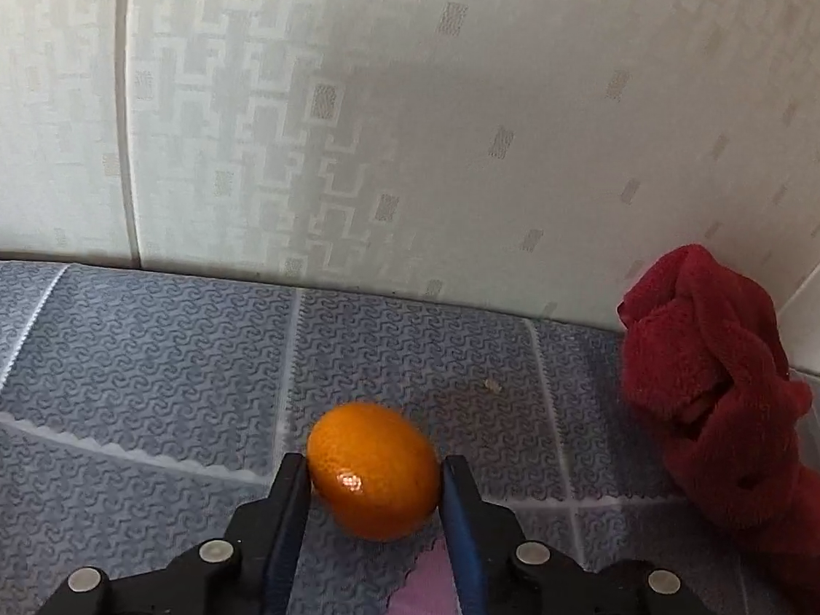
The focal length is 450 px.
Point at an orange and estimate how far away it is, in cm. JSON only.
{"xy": [373, 466], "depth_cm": 10.6}
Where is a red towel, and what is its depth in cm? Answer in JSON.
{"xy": [705, 364], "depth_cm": 13.1}
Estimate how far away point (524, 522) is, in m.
0.136
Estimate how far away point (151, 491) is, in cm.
11.4
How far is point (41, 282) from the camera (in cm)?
14.4
